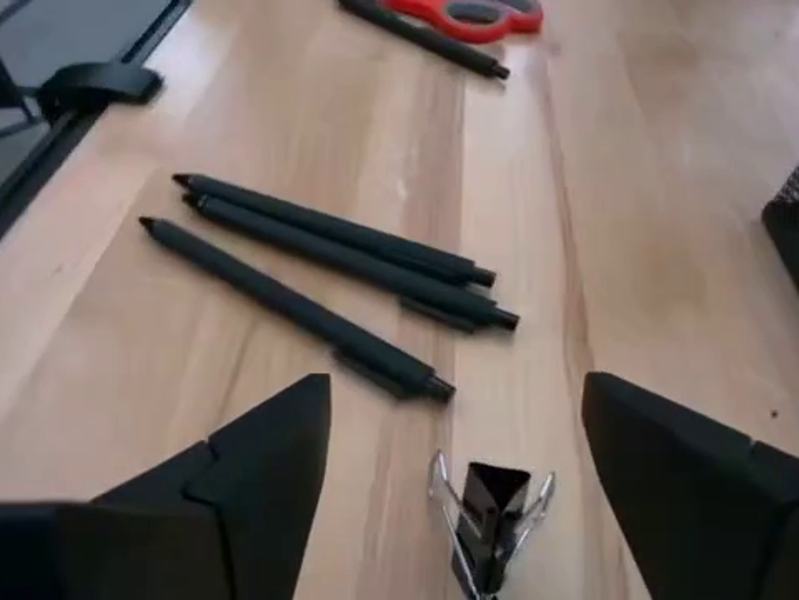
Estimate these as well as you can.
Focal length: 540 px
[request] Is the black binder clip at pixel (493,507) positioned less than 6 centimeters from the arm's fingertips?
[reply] Yes.
